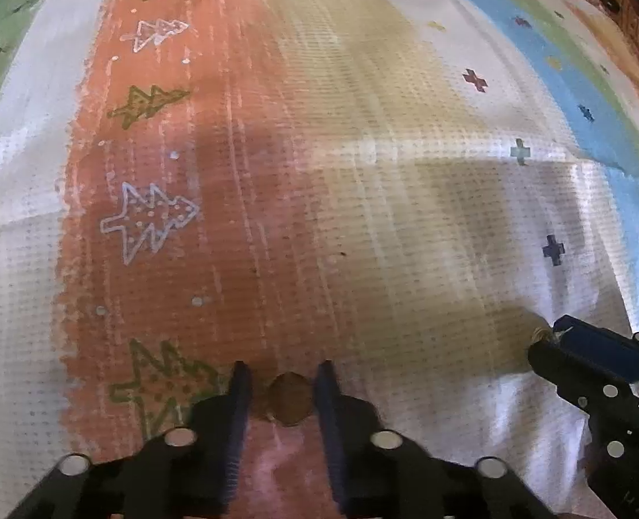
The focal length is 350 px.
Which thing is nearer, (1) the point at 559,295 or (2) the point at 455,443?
(2) the point at 455,443

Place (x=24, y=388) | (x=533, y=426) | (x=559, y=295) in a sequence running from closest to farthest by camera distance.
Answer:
1. (x=24, y=388)
2. (x=533, y=426)
3. (x=559, y=295)

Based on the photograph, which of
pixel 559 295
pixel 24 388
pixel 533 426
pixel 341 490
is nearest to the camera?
pixel 341 490

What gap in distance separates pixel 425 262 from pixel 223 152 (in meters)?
0.10

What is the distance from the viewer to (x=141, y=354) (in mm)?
110

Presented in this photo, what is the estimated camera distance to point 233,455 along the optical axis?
7.2 cm

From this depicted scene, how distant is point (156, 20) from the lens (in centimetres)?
17.1

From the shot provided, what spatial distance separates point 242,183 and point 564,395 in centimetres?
16.2

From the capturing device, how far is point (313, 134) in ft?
0.50

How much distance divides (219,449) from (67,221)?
0.375 feet

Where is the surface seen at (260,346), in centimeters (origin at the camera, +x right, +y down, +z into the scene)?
(-2.1, 3.1, 12.1)

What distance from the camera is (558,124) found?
0.642 ft

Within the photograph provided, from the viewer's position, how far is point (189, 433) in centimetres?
7.3

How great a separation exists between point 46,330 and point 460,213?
181 millimetres

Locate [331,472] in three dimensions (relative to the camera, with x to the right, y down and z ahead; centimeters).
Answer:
(0.4, 4.9, 7.2)

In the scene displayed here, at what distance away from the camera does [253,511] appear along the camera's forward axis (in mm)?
97

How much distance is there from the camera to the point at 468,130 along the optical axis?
0.17 m

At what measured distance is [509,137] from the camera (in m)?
0.17

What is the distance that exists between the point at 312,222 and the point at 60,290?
0.10m

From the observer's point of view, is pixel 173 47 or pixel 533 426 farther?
pixel 173 47

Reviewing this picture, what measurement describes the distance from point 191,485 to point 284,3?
0.26 meters

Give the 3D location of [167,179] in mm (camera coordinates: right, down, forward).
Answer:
(-63, -34, 135)

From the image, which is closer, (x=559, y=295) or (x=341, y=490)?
(x=341, y=490)
